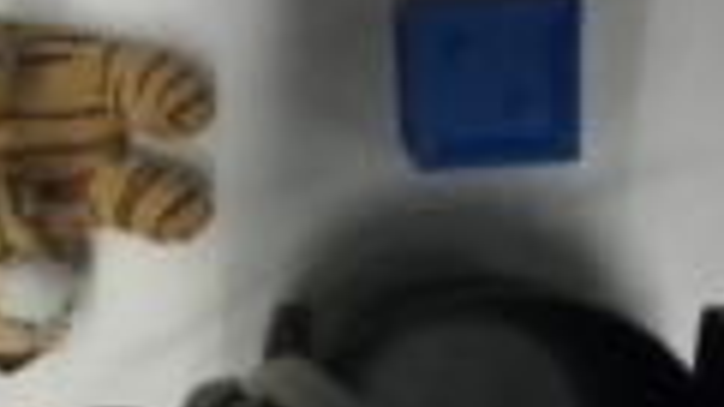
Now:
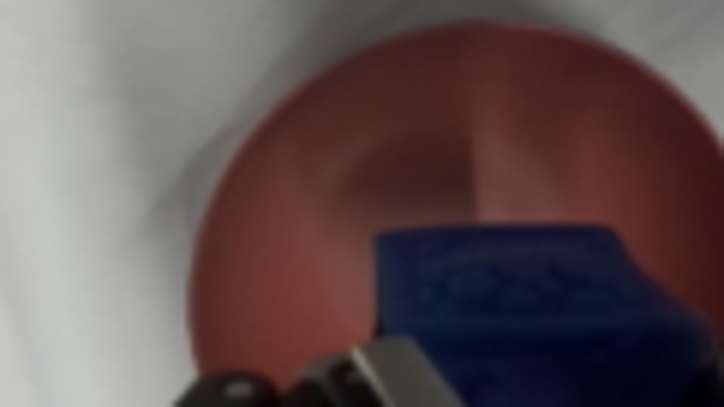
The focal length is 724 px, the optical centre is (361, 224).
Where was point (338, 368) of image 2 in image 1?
on the gripper
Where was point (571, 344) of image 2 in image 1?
moved
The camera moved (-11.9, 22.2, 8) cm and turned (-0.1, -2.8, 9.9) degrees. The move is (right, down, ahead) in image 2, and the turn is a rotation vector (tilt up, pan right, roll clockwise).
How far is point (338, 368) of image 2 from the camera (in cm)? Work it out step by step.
In image 1: it moves with the camera, so can't triangulate
Depth ≈ 11.0 cm
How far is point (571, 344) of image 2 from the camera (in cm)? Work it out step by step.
In image 1: it moved, so can't triangulate
Depth ≈ 11.9 cm
